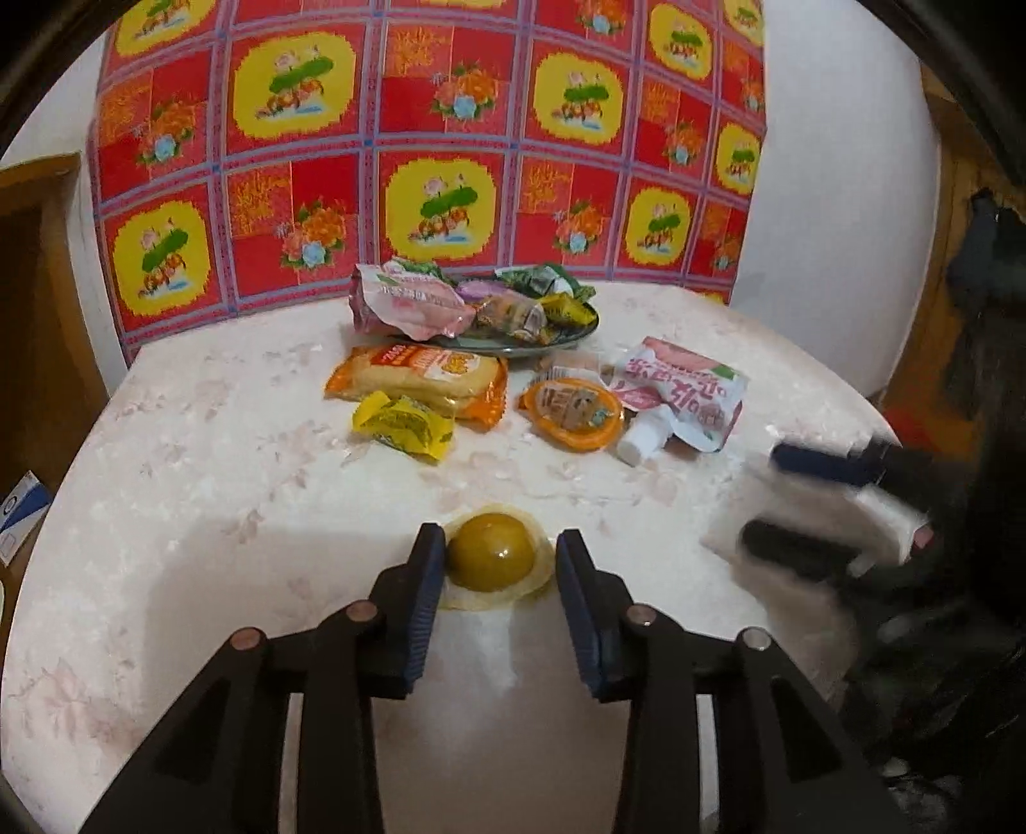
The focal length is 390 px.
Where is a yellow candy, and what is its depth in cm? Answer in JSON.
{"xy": [401, 421], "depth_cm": 16.2}
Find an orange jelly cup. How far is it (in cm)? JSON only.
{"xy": [573, 410], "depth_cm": 17.8}
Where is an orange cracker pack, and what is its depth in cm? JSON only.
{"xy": [417, 379], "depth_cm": 18.2}
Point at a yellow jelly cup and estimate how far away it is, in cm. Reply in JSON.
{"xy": [490, 560], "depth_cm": 11.3}
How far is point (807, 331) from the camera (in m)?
0.76
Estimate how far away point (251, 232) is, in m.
0.28
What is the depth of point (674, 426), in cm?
17.5
